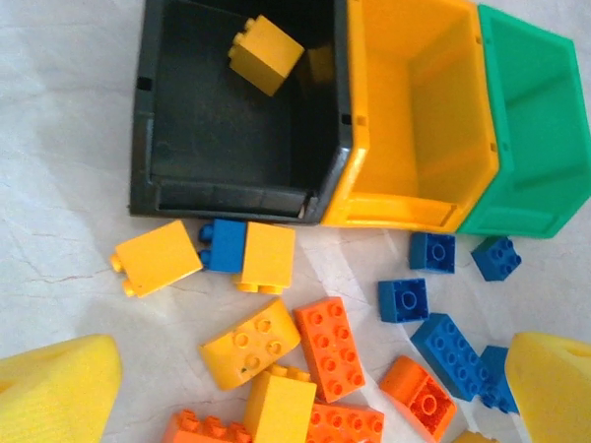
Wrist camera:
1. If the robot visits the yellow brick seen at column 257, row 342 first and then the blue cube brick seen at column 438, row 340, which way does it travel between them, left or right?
Right
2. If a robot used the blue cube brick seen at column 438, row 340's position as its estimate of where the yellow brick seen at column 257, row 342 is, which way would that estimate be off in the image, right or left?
Right
